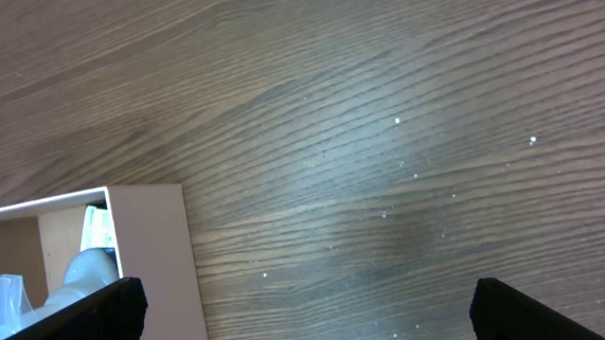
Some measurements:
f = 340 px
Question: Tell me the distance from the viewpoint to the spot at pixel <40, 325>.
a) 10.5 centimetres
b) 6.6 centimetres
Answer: b)

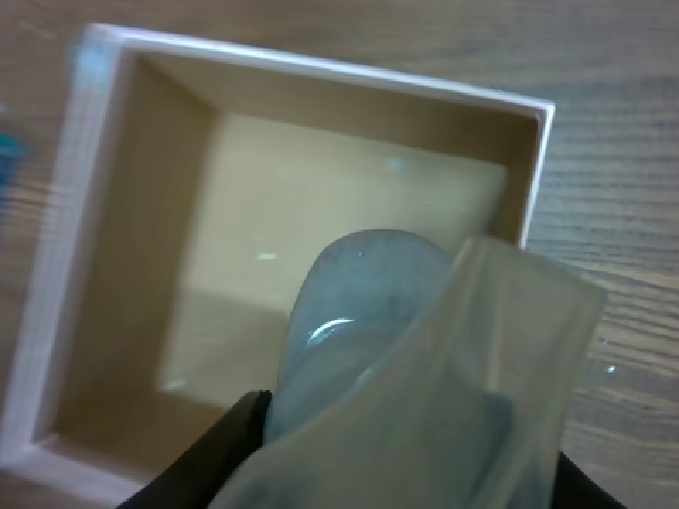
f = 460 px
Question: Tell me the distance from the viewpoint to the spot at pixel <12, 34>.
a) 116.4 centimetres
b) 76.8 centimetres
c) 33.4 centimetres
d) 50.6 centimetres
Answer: c)

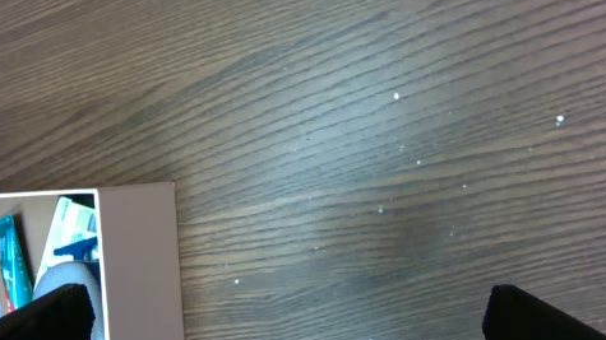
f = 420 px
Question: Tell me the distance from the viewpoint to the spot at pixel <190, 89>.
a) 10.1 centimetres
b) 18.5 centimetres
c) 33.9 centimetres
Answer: c)

